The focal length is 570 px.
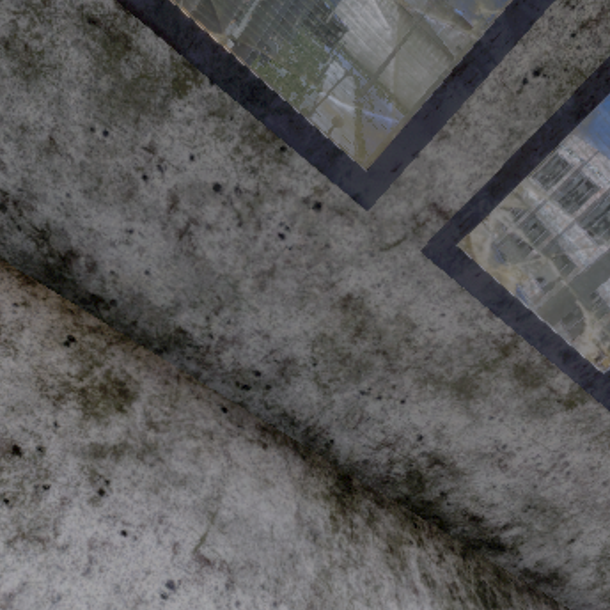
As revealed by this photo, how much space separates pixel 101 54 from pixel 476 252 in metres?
36.2

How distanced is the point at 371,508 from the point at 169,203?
4.04 ft

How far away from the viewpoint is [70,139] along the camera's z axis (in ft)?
5.11

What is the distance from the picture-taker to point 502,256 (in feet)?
114

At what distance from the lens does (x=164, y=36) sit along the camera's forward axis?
1.42m

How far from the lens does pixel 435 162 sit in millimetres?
1504

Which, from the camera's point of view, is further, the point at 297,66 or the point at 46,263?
the point at 297,66

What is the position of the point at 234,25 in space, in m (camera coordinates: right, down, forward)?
(-2.64, -11.02, 24.02)

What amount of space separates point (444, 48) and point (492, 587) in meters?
76.1

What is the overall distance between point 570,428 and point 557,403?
5.0 inches

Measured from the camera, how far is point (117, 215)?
64.8 inches

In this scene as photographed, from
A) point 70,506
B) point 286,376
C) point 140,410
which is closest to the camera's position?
point 70,506

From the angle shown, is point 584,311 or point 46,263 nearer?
point 46,263

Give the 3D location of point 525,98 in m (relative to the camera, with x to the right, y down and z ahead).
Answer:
(0.55, -0.51, 1.41)

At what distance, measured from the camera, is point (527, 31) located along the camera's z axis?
1344 mm

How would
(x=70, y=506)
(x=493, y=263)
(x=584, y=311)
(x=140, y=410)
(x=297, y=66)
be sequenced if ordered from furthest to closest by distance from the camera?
1. (x=584, y=311)
2. (x=297, y=66)
3. (x=493, y=263)
4. (x=140, y=410)
5. (x=70, y=506)

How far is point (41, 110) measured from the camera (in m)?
1.53

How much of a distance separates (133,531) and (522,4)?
1.52 m

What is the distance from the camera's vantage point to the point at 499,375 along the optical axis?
5.90 feet

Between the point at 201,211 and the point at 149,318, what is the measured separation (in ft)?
1.29

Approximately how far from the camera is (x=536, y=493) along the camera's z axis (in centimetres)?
204

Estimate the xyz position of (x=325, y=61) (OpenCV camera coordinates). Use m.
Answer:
(1.99, -20.22, 49.59)

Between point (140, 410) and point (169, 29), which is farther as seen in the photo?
point (140, 410)
